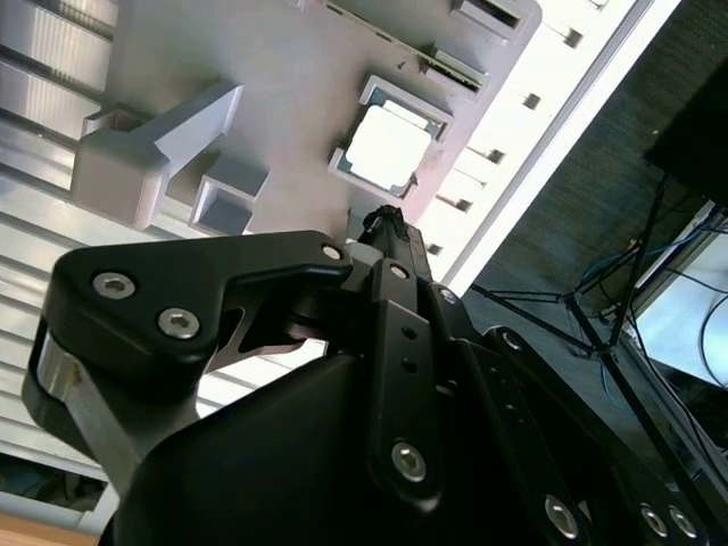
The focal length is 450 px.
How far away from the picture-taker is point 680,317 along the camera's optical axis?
122.3 centimetres

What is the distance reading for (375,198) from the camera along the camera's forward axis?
0.31 metres

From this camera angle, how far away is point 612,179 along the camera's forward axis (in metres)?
1.16

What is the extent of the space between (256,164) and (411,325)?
231mm

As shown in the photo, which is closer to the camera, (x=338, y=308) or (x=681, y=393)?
(x=338, y=308)

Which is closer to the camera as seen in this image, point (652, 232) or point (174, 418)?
point (174, 418)

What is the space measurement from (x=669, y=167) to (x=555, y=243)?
12.79 inches

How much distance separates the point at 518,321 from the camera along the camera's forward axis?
140.4cm

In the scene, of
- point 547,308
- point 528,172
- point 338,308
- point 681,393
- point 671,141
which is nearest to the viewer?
point 338,308

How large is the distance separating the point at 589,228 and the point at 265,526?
1354 millimetres

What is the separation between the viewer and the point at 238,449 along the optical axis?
6.3 cm

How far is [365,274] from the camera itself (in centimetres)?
12.6

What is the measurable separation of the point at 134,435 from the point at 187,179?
269 mm

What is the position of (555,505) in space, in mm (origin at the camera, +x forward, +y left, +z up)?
(69, -30, -36)

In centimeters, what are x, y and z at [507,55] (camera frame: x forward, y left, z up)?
(26.1, -8.5, 12.5)

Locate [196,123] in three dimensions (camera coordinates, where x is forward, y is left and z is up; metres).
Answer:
(0.217, 0.080, 0.071)

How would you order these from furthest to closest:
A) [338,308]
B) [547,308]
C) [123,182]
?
[547,308], [123,182], [338,308]

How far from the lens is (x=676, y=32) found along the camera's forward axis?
0.97m

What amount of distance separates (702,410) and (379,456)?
1.88 metres

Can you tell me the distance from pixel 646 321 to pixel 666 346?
0.413ft

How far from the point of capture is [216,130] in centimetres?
26.9

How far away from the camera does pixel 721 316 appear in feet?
4.00

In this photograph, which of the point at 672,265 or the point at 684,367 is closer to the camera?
the point at 672,265
